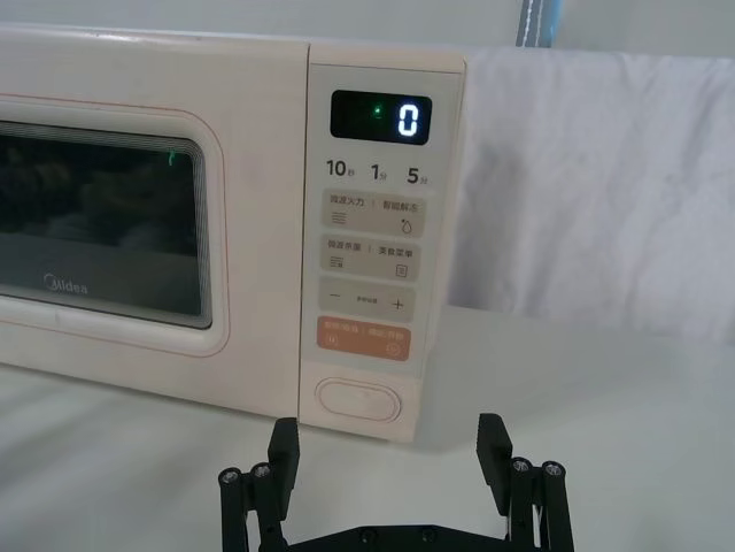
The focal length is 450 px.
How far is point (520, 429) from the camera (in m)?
0.348
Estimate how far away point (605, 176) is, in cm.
54.8
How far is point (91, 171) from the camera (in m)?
0.276
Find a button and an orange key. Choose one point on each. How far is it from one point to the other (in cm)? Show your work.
Button: at (361, 400), depth: about 29.5 cm
Orange key: at (365, 340), depth: about 27.8 cm
Gap in the image plane: about 4.1 cm
Depth gap = 29.5 - 27.8 = 1.7 cm
Straight-line distance = sqrt(gap in the image plane^2 + depth gap^2) = sqrt(4.1^2 + 1.7^2) = 4.4 cm
